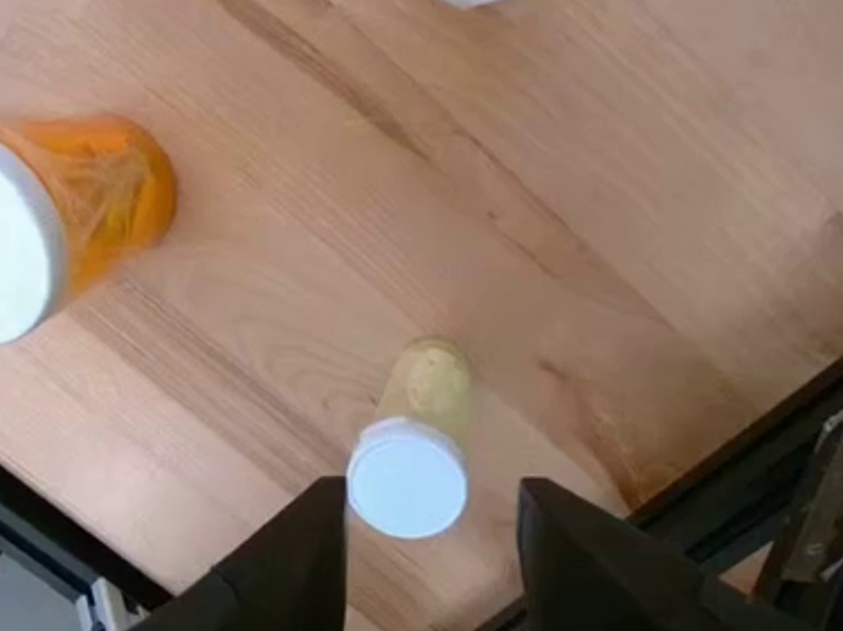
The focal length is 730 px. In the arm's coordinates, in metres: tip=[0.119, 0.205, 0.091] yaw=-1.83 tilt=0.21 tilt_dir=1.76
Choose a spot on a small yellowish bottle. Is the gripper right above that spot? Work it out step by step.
Small yellowish bottle: at (410, 461)
Spot straight below the gripper: (483, 293)
Gap right in the image ≈ -0.010 m
Gap up in the image ≈ -0.016 m
Image right, in the arm's axes = (cos(yaw), sin(yaw)) = (cos(-1.83), sin(-1.83)) = (-0.256, -0.967)
Image up, in the arm's axes = (-sin(yaw), cos(yaw)) = (0.967, -0.256)
Move = gap right * image right + gap up * image up = -0.010 * (-0.256, -0.967) + (-0.016) * (0.967, -0.256) = (-0.013, 0.014) m
Target = tip + move = (0.119, 0.205) + (-0.013, 0.014) = (0.106, 0.219) m
Length of the move = sqrt((-0.013)^2 + 0.014^2) = 0.019 m
Lined up (within 0.02 m)? 0.019 < 0.02, so yes
